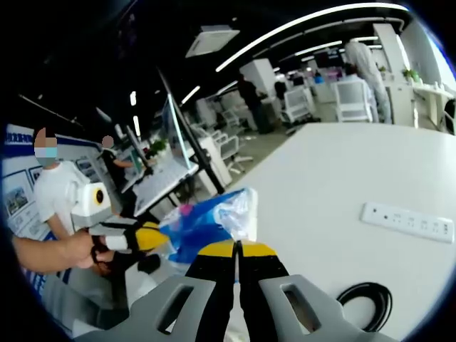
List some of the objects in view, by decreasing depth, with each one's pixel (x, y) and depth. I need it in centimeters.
1. white office chair: [231, 120]; 429.2 cm
2. white office chair: [297, 109]; 235.6 cm

